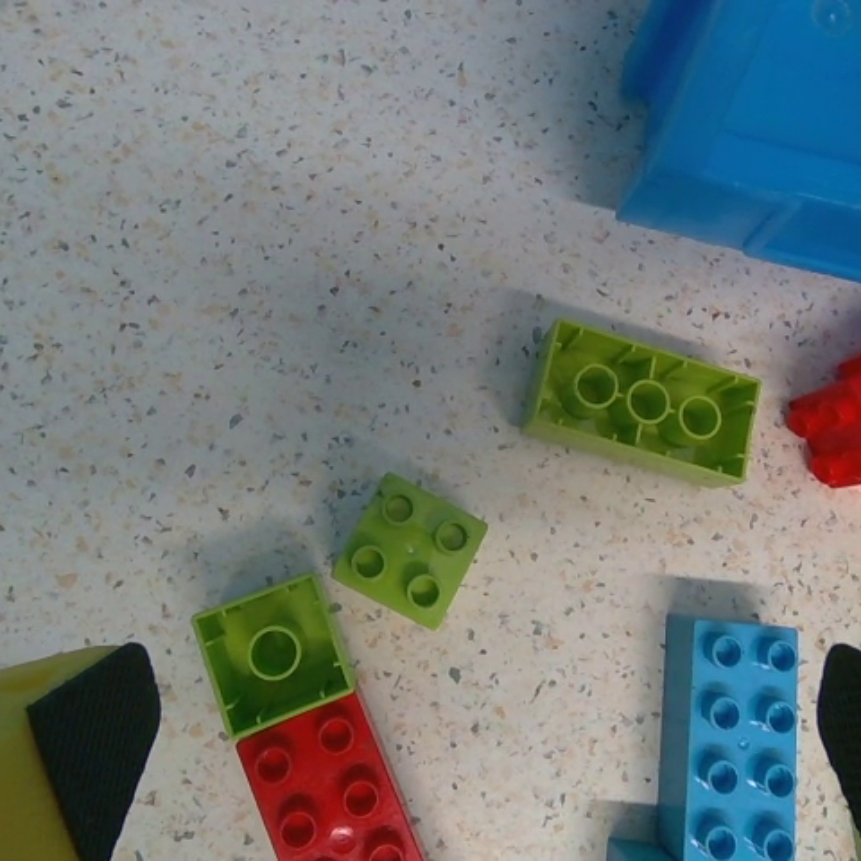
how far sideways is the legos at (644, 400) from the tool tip 4.6 centimeters right
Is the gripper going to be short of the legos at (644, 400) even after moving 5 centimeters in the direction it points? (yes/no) yes
